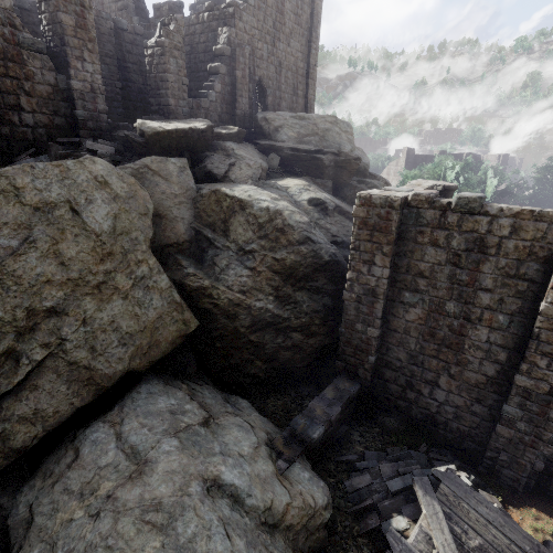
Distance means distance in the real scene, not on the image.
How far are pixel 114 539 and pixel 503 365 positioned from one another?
982 cm

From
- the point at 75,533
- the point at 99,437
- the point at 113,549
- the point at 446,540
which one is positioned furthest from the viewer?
the point at 99,437

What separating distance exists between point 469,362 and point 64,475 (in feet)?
34.7

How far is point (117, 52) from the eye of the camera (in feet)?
67.6

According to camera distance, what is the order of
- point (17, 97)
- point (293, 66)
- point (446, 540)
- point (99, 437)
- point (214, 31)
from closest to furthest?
point (446, 540) → point (99, 437) → point (17, 97) → point (214, 31) → point (293, 66)

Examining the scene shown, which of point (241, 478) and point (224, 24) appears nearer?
point (241, 478)

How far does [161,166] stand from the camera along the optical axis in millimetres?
12591

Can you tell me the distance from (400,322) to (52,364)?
9.56m

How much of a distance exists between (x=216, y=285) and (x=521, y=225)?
8613mm

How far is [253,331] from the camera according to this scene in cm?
1223

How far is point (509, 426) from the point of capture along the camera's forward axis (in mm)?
9112

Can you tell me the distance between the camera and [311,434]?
909 cm

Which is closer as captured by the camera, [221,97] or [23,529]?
[23,529]

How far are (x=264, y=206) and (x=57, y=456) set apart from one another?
913cm

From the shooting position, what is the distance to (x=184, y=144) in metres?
14.9

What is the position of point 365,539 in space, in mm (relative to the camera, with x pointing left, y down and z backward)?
(-2064, 6058, -7612)

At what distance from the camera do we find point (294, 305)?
12.4 m

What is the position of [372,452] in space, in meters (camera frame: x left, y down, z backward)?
(-2.84, 5.20, -9.96)

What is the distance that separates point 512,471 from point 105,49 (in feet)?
83.1

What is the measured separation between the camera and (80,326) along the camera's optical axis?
29.8ft

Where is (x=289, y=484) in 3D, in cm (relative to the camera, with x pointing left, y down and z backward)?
(-31, 475, -769)

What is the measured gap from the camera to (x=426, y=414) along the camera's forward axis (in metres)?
10.9

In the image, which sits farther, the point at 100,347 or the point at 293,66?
the point at 293,66
